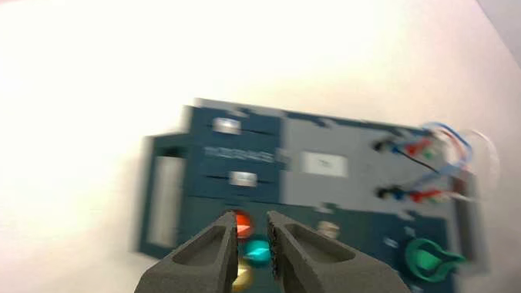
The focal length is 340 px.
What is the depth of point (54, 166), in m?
0.401
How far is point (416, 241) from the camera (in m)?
0.348
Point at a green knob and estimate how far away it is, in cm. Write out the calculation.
Position in the image: (431, 261)
Edge pixels: (406, 250), (449, 271)
Apparent size = √((449 - 406)² + (271 - 250)²) = 48 px
True size ≈ 5.0 cm
Depth = focal length · true size / apparent size = 340 · 5.0 / 48 = 35.4 cm
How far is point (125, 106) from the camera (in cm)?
43.7
